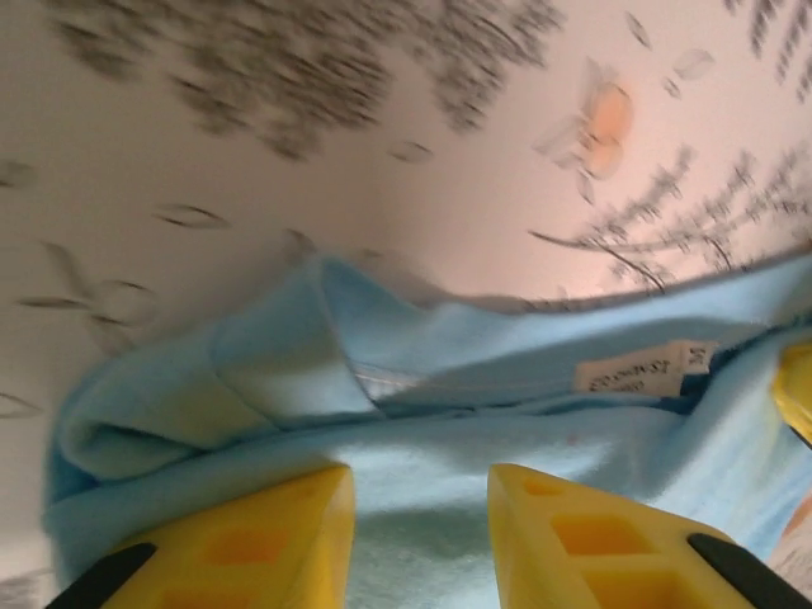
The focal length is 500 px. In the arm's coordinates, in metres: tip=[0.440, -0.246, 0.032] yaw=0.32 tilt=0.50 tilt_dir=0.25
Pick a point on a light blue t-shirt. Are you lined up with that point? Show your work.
Light blue t-shirt: pixel (419, 425)
Where the gripper would land: (412, 475)
Offset right in the picture ~ 0.003 m
Offset up in the picture ~ 0.009 m
Picture right, in the arm's axes = (cos(yaw), sin(yaw)) = (cos(0.32), sin(0.32)) = (0.949, 0.315)
Picture up, in the arm's axes = (-sin(yaw), cos(yaw)) = (-0.315, 0.949)
Move = offset right * picture right + offset up * picture up = 0.003 * (0.949, 0.315) + 0.009 * (-0.315, 0.949) = (0.000, 0.009) m
New position = tip + move = (0.440, -0.246) + (0.000, 0.009) = (0.440, -0.237) m
Length of the move = sqrt(0.000**2 + 0.009**2) = 0.009 m
Lined up (within 0.02 m)? 0.009 < 0.02, so yes
